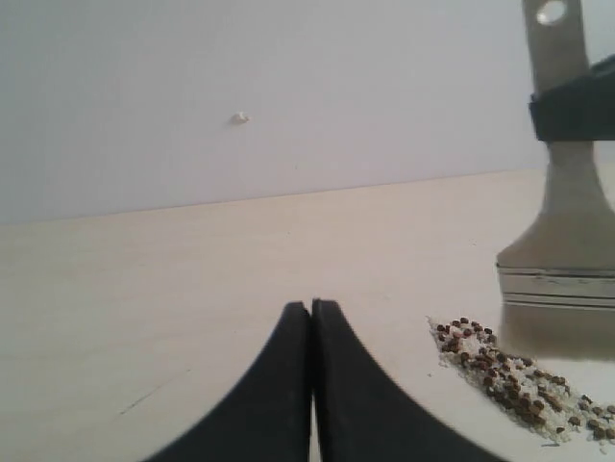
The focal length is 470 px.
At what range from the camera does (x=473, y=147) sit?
2.626 ft

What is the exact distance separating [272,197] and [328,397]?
644mm

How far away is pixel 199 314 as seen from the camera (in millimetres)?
461

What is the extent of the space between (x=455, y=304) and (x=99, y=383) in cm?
33.7

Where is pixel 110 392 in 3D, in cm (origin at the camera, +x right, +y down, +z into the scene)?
(-15.3, 14.2, 37.3)

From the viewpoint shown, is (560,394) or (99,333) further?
(99,333)

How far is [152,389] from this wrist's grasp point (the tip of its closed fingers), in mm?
306

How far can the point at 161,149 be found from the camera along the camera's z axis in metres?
0.636

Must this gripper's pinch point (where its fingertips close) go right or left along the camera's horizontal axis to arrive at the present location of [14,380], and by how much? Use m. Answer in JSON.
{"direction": "left", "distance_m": 0.234}

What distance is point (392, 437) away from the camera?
0.063m

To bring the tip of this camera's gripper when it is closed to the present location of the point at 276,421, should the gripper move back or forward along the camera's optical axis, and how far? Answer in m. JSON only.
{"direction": "back", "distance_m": 0.052}

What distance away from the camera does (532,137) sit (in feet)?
2.729

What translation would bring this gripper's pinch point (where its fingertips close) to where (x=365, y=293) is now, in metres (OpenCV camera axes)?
(0.061, 0.056, 0.379)

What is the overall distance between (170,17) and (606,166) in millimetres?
799

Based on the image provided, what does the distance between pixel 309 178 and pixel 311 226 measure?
0.386ft

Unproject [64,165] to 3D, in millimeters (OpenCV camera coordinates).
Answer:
(-306, -57, 606)

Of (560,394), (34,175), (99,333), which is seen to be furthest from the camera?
(34,175)

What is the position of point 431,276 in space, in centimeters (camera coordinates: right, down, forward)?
(14.1, 7.5, 52.9)

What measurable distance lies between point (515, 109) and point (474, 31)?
0.165m

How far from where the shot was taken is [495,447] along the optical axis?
13.24 inches

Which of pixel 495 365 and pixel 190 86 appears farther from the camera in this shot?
pixel 190 86

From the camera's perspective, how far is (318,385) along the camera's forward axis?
0.096 meters

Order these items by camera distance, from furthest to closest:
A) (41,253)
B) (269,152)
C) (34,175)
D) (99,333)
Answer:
(269,152), (34,175), (41,253), (99,333)

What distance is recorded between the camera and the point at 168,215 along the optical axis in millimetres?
657

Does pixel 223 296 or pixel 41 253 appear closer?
pixel 223 296

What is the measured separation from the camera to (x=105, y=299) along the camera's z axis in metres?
0.480

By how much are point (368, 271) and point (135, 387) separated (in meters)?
0.270
